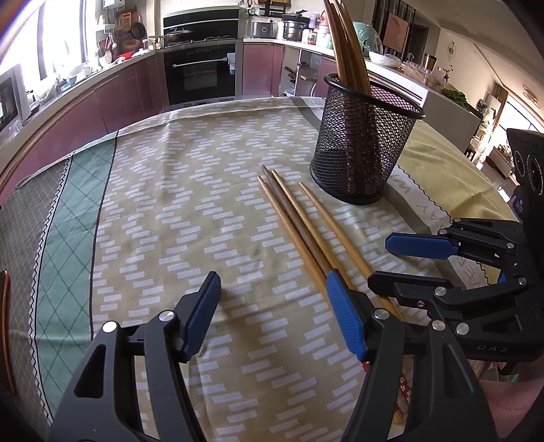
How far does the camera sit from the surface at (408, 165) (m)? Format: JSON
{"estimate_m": 0.240}
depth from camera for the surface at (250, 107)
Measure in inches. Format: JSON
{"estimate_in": 10.8}
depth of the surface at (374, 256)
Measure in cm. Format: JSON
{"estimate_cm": 14.7}
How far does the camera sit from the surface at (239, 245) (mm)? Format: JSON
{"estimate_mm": 145}
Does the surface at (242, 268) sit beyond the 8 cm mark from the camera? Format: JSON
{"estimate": true}
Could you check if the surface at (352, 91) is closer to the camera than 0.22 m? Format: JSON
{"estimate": true}
